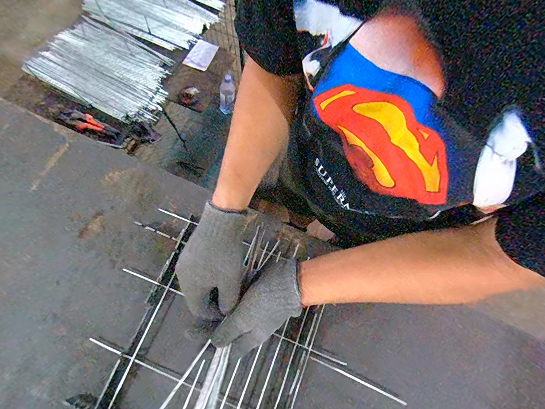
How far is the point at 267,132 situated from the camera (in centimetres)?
39.7

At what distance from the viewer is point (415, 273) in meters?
0.324

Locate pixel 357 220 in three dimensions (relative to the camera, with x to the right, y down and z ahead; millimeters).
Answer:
(110, 21, 373)

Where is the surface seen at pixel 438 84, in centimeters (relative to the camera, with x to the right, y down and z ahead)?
(11.5, -8.4, 19.9)

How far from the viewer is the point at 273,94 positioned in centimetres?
37.8

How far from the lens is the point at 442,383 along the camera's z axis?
463mm

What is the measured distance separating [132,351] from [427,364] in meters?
0.476

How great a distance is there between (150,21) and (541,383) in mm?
1216

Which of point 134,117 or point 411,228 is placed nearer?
point 411,228

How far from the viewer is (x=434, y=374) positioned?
1.523 feet

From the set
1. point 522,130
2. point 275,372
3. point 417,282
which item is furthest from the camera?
point 275,372

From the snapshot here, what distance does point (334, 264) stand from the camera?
36.3 centimetres

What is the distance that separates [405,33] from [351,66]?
49 millimetres

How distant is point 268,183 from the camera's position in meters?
0.407

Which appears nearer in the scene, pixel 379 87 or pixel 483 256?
pixel 379 87

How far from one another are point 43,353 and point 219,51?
116.6 centimetres

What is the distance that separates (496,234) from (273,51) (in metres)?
0.311

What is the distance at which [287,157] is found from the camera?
40.2cm

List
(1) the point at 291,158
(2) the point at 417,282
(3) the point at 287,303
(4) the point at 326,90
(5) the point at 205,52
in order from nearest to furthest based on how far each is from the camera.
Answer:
(4) the point at 326,90
(2) the point at 417,282
(3) the point at 287,303
(1) the point at 291,158
(5) the point at 205,52

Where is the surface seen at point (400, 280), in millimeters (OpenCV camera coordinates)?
(147, 87, 329)

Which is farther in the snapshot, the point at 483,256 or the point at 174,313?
the point at 174,313

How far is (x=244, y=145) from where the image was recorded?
399 mm

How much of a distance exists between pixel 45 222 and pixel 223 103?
0.905m
